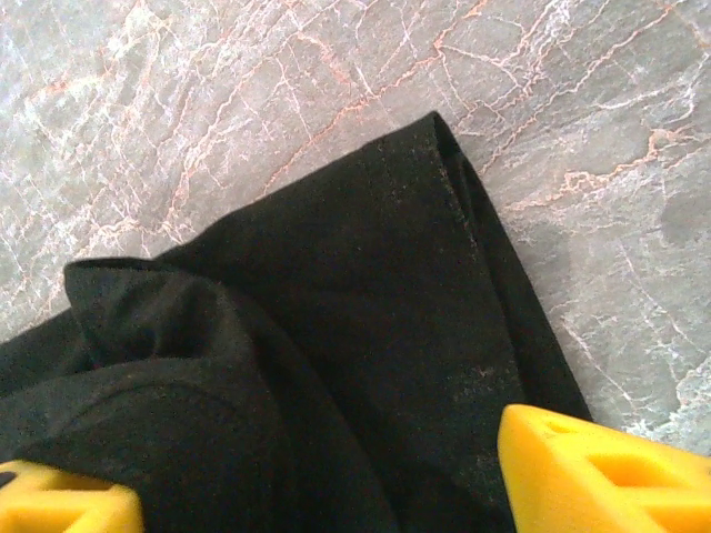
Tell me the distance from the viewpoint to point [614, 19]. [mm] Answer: 119 millimeters.
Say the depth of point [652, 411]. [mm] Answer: 117 millimeters.
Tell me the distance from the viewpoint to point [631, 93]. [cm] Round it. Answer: 12 centimeters.
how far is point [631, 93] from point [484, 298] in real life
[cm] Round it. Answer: 7 centimeters.
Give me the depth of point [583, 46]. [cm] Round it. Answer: 12 centimeters.
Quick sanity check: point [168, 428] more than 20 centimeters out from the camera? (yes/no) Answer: No.
